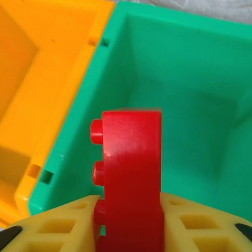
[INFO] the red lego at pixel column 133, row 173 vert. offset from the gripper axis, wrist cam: up by 29 millimeters
